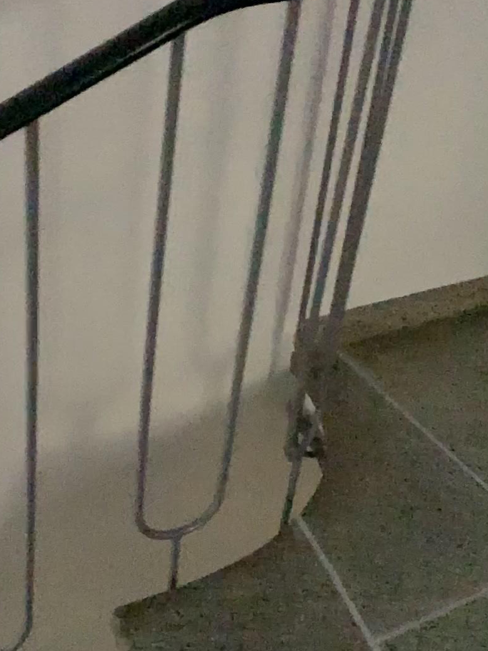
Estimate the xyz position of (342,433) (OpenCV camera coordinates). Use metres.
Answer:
(0.19, 0.21, 1.95)

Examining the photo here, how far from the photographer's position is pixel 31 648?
6.85ft

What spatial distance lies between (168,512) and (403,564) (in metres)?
0.68

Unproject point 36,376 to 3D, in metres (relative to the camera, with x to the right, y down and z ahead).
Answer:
(-0.34, 0.08, 1.65)

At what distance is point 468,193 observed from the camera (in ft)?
7.15

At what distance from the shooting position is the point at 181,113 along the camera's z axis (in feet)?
5.68

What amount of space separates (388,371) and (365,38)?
70 cm

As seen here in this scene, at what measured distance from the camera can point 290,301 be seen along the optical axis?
6.64ft

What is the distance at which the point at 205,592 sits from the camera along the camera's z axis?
1.55m

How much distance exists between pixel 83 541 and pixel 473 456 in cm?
83

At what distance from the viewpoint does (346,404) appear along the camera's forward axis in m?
2.02

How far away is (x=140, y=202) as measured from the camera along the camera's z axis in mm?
1726

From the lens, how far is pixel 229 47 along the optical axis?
1.71m

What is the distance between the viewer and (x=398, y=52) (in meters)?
1.84

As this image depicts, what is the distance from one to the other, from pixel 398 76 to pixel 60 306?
30.2 inches

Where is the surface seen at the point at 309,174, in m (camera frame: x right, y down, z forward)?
(0.12, -0.28, 1.90)
